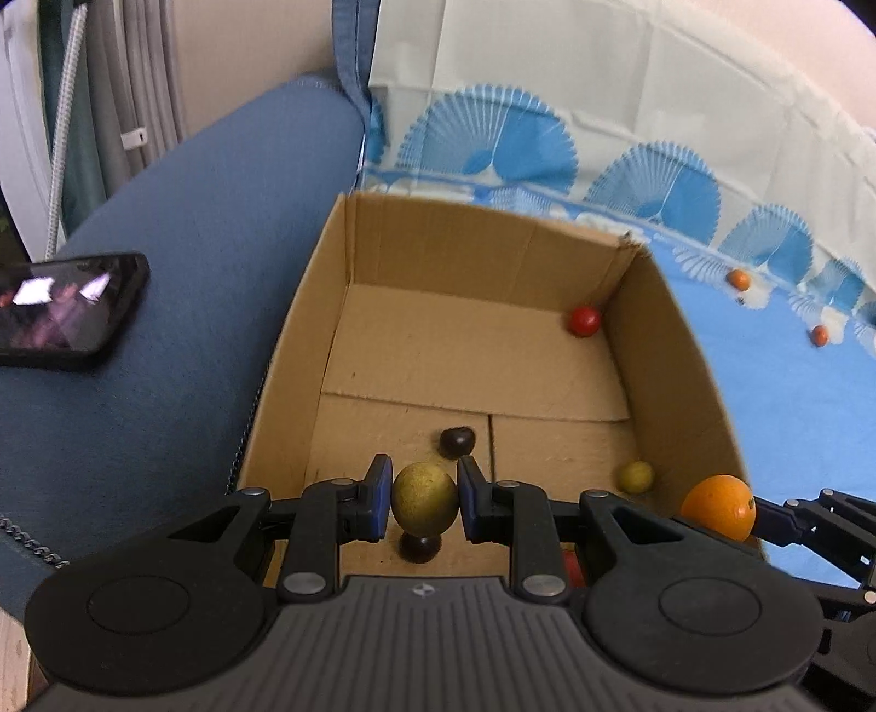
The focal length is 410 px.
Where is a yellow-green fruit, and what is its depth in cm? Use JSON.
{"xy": [424, 505], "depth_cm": 12.3}
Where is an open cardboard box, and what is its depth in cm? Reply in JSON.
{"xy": [307, 306], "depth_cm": 25.2}
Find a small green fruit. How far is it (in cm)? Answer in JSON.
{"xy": [636, 476], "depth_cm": 27.9}
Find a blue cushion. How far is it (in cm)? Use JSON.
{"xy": [181, 273], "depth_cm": 21.4}
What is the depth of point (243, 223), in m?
0.269
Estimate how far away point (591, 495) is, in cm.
9.7
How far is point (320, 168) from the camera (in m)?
0.380
